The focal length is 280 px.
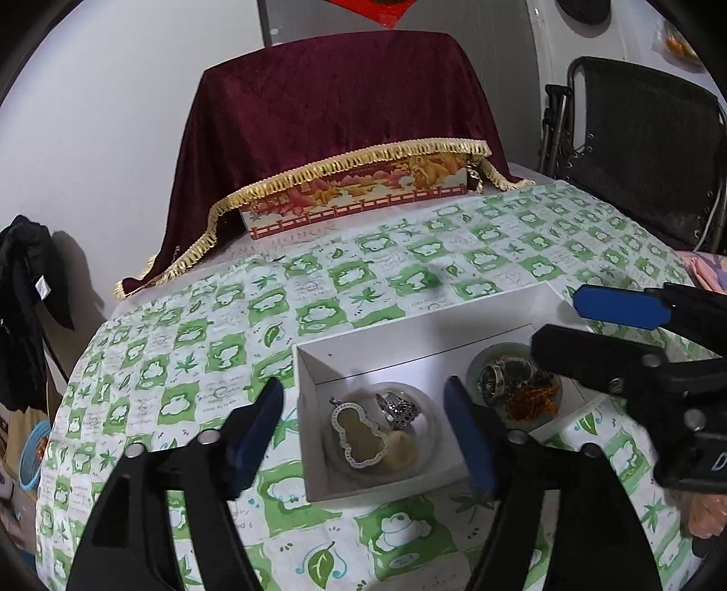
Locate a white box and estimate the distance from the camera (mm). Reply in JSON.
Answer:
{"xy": [314, 363], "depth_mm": 176}

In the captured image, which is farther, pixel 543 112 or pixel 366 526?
pixel 543 112

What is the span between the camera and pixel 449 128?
1.213 feet

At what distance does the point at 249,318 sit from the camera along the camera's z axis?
0.861 feet

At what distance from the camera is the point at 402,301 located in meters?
0.243

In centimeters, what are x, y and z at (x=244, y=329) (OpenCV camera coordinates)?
(-11.5, 2.0, 25.1)

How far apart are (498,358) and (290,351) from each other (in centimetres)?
15.8

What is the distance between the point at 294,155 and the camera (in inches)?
14.12

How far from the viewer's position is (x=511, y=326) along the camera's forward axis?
19.5 cm

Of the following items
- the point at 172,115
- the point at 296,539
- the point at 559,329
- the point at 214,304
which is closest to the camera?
the point at 559,329

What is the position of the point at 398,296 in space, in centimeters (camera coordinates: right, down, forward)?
(3.1, -1.1, 24.9)

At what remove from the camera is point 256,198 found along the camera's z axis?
383 mm

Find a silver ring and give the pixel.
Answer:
(395, 409)

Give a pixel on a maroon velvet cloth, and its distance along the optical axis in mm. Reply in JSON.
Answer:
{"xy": [336, 122], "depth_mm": 343}

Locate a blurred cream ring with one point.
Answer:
[402,449]

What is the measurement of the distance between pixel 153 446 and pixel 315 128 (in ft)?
1.405

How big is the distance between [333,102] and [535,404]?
0.429 metres

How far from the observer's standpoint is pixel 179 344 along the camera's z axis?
24.8 centimetres

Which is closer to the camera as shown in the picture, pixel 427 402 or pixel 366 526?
pixel 366 526

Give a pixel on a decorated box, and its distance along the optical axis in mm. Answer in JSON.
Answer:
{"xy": [358, 195], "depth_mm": 431}

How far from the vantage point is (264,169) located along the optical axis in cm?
35.9

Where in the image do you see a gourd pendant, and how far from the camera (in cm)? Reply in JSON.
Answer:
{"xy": [358, 431], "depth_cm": 15.1}

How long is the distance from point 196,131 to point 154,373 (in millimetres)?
338
